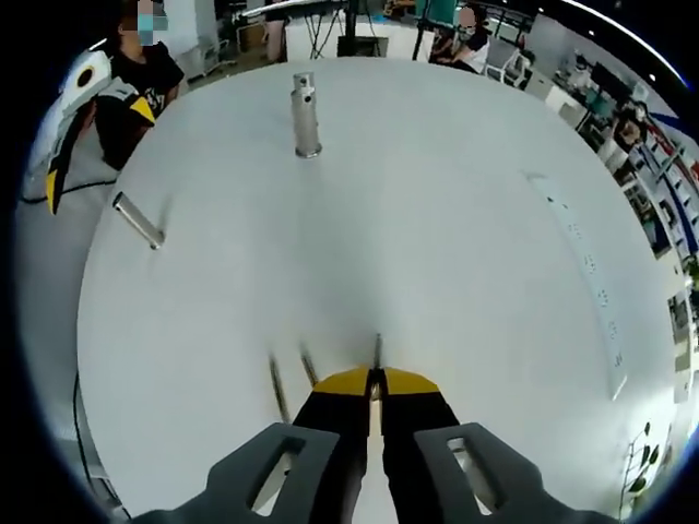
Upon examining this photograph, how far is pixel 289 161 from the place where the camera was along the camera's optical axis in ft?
0.618

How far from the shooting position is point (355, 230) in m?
0.161

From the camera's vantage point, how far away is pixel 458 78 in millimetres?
372

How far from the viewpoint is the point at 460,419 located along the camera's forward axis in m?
0.112

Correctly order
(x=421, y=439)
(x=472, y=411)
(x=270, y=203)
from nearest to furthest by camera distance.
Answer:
(x=421, y=439) → (x=472, y=411) → (x=270, y=203)

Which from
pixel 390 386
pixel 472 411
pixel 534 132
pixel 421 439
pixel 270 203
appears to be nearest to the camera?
pixel 421 439

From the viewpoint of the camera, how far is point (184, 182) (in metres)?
0.173

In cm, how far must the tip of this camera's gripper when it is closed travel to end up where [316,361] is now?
3.2

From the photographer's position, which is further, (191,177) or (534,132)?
(534,132)

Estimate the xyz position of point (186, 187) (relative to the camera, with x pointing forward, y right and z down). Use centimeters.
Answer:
(17.0, -17.5, -7.9)

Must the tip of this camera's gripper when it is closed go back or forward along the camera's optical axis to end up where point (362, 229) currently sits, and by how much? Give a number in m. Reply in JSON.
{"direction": "forward", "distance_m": 0.037}

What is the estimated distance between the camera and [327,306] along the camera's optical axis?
13.7 centimetres

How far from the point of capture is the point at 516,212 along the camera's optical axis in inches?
7.44

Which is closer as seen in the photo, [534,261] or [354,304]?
[354,304]

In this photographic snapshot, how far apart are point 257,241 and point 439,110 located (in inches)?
11.58

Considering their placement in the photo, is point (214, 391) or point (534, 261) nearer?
point (214, 391)

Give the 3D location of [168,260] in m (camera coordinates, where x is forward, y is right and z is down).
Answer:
(0.138, -0.156, -0.006)

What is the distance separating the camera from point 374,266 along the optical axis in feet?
0.494

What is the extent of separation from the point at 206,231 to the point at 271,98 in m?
0.234

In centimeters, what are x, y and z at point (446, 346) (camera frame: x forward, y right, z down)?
(13.2, 5.1, 4.9)

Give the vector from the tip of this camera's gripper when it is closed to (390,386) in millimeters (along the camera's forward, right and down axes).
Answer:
(-36, 8, -11)

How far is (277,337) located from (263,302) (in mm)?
24

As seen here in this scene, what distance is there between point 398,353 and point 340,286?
54 millimetres

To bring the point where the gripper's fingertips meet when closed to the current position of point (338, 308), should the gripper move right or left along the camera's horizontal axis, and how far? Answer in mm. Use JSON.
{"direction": "left", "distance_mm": 19}

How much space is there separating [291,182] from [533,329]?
22.7cm

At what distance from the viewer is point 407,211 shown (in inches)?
6.81

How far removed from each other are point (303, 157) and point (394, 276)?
13.7 centimetres
